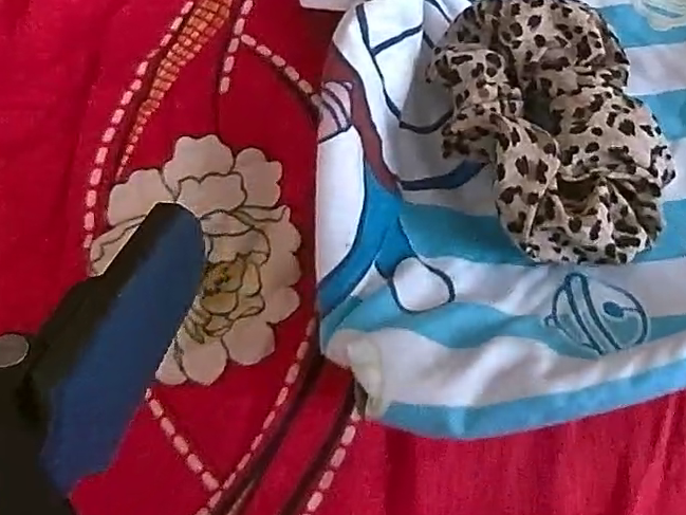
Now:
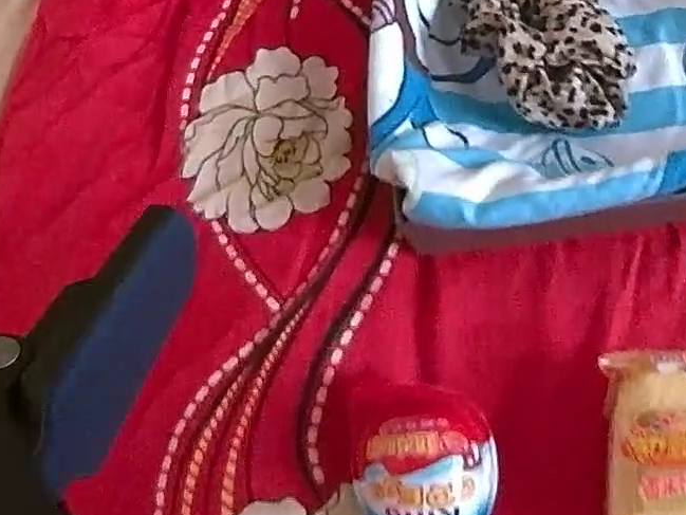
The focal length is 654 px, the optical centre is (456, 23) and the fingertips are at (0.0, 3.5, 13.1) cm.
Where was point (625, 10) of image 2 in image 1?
[659, 84]
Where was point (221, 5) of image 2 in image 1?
[135, 70]
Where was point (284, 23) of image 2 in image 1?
[212, 100]
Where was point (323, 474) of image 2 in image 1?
out of view
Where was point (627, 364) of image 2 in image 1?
out of view
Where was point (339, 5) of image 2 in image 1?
[283, 77]
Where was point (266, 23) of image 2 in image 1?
[190, 100]
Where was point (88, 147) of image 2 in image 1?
out of view
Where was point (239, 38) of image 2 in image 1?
[156, 120]
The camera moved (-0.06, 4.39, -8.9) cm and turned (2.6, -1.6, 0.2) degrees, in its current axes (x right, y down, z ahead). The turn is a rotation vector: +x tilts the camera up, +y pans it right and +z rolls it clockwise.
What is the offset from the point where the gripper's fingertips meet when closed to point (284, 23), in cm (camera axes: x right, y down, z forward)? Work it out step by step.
Match in image 1: (212, 100)
Lens distortion: large, but it has little effect on this depth
Corrected for the turn = (212, 100) rotated by (-2.6, 1.6, -0.2) degrees = (231, 130)
Disparity in y = 130 - 23 = 107 px
Pixels from centre = 130 - 23 = 107 px
Depth = (focal length * move down - pixels from centre * move ahead) / disparity = (654 * 4.39 - 107 * (-8.9)) / 107 = (2871.06 - (-952.3)) / 107 = 3823.36 / 107 = 35.7 cm
Right of the camera ~ -9.6 cm
Down from the camera ~ 0.0 cm
From the fingertips = (right, down, depth) - fingertips = (-9.6, 0.0, 35.7) - (0.0, 3.5, 13.1) = (-9.6, -3.5, 22.6) cm
Is that point where the fingertips would close? no
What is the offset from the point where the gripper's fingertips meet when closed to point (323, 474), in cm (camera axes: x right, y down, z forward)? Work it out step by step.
Match in image 1: out of view, so can't triangulate
Depth by eye ~ 21.4 cm
Right of the camera ~ -5.3 cm
Down from the camera ~ 18.2 cm
From the fingertips = (right, down, depth) - fingertips = (-5.3, 18.2, 21.4) - (0.0, 3.5, 13.1) = (-5.3, 14.7, 8.3) cm
Is that point where the fingertips would close? no
